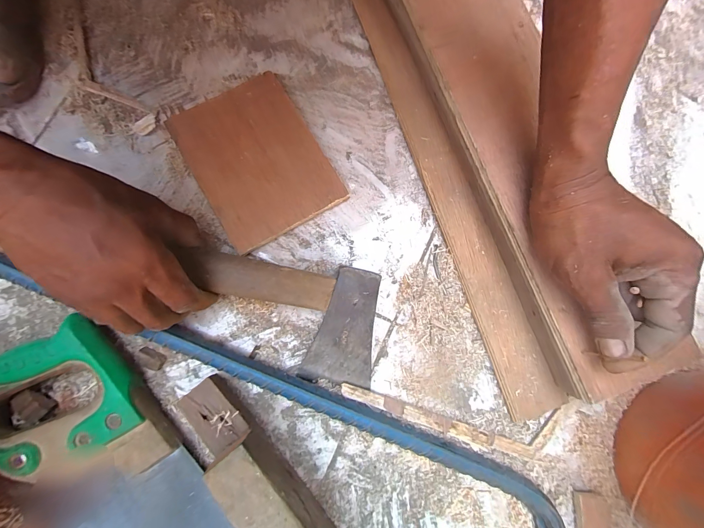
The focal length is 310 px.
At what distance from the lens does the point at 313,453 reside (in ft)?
0.892

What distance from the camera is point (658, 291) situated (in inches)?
7.37

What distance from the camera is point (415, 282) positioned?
29.5cm

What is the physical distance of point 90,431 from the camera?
24.3cm

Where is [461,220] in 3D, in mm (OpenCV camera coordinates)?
(104, -41, 296)

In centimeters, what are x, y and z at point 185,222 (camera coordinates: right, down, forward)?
(-13.7, -3.4, 25.7)

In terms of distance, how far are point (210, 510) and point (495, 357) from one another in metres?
0.268

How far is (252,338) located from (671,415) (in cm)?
34.6

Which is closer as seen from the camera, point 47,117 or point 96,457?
point 96,457

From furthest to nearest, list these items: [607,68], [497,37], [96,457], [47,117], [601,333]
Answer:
1. [47,117]
2. [497,37]
3. [96,457]
4. [601,333]
5. [607,68]

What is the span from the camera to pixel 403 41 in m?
0.323

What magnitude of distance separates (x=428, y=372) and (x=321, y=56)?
34.4 cm

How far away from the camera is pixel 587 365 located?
0.230 metres

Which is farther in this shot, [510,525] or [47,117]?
[47,117]

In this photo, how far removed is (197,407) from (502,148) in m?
0.325

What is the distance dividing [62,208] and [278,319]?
170mm

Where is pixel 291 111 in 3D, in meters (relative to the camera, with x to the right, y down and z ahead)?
(-0.061, -0.153, 0.312)

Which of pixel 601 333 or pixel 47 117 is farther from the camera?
pixel 47 117

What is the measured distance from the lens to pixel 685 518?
0.197m

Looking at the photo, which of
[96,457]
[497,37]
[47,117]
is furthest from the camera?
[47,117]

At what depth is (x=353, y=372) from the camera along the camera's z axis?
0.276m

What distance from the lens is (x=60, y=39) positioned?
1.055 ft

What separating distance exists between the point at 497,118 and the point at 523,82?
0.042 m
